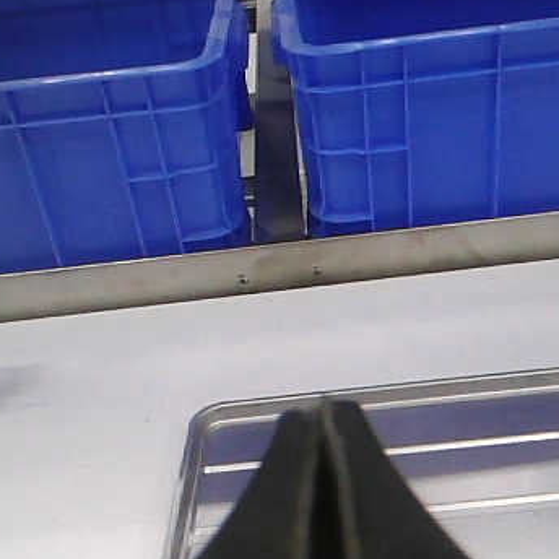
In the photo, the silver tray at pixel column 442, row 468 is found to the right of the gripper.
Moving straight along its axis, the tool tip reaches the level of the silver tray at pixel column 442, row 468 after 24.1 cm.
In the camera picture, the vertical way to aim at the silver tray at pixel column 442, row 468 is down.
